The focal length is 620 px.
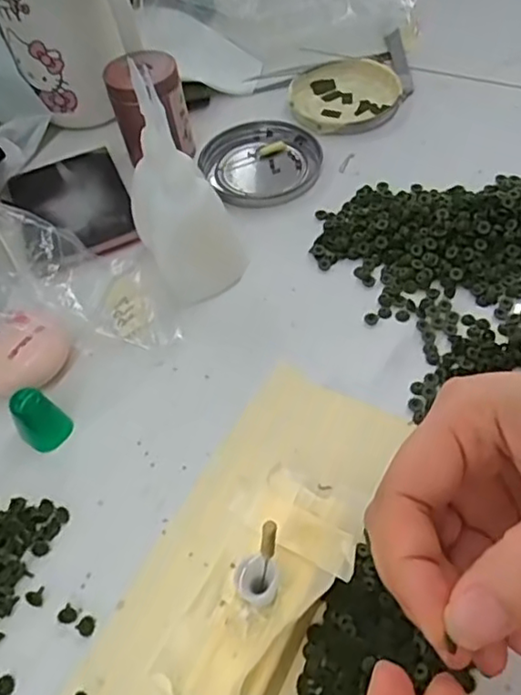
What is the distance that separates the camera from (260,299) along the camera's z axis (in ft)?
1.118

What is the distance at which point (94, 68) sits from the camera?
41.2cm

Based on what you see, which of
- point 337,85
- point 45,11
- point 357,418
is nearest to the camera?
point 357,418

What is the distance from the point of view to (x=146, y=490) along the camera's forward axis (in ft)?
0.932

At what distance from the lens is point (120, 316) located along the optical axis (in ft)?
1.107

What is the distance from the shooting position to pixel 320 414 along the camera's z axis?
0.294 metres

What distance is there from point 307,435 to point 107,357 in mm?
113

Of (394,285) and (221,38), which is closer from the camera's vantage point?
(394,285)

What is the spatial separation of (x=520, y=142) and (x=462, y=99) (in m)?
0.053

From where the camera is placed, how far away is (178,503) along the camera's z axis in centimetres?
27.9

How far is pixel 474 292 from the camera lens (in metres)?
0.326

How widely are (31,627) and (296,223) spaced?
245mm

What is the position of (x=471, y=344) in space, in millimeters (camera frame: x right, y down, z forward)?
(105, -2, 304)

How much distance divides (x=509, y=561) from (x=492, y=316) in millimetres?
178

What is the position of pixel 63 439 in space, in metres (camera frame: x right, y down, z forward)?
(-0.092, 0.043, 0.304)

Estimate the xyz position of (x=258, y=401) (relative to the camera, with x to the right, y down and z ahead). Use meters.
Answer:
(-0.001, 0.026, 0.301)

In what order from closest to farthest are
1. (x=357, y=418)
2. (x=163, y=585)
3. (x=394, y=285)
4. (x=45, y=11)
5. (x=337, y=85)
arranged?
(x=163, y=585) < (x=357, y=418) < (x=394, y=285) < (x=45, y=11) < (x=337, y=85)

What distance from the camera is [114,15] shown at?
15.15 inches

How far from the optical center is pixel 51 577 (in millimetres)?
266

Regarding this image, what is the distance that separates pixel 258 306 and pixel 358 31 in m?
0.285

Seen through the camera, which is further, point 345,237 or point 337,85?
point 337,85

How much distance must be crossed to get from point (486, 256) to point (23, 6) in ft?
1.038

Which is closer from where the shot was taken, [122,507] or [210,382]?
[122,507]
